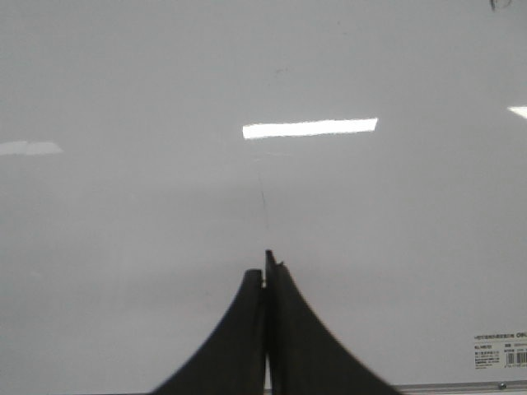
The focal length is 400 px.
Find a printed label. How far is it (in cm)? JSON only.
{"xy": [499, 346], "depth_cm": 32.1}
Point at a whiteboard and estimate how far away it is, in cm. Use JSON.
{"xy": [123, 230], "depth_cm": 32.5}
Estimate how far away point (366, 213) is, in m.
0.313
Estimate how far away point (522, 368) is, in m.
0.323
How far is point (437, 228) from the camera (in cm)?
31.3
